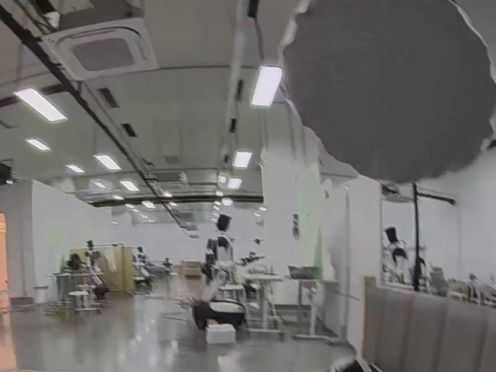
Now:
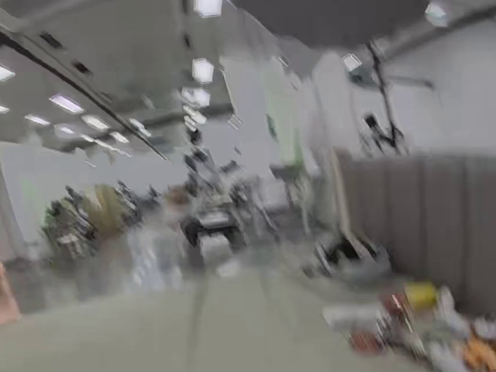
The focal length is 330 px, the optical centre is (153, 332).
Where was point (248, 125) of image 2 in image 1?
[273, 219]
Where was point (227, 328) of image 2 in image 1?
out of view
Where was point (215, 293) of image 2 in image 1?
out of view
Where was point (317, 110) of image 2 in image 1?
[344, 218]
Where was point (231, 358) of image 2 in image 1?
out of view
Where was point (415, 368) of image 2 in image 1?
out of view
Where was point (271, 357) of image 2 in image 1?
out of view
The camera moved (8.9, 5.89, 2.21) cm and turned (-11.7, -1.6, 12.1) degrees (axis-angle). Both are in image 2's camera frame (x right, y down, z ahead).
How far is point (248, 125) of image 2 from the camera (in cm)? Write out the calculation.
Same point in image 1: (273, 219)
Lens distortion: too large to triangulate
Depth by eye ≈ 504.3 cm
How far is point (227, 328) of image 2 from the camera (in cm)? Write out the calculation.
Same point in image 1: out of view, so can't triangulate
Depth by eye ≈ 86.7 cm
